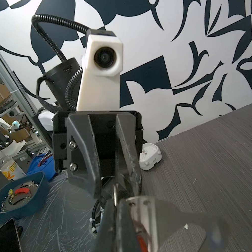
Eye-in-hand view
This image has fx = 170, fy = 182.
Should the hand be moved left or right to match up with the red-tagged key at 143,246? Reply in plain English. Right, I think.
